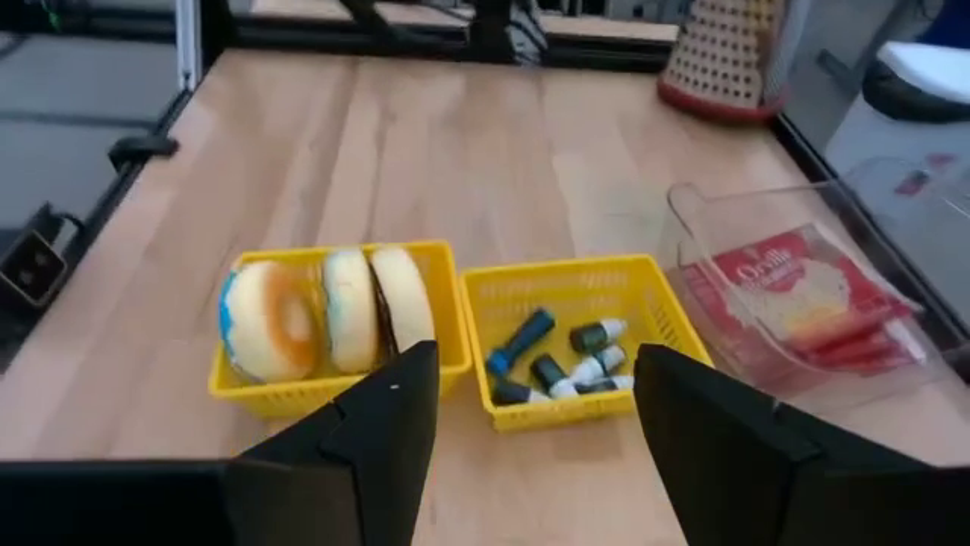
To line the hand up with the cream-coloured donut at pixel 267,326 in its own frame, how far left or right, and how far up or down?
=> 14.1 cm to the left / 7.3 cm down
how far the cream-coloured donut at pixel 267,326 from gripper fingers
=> ~22.9 cm
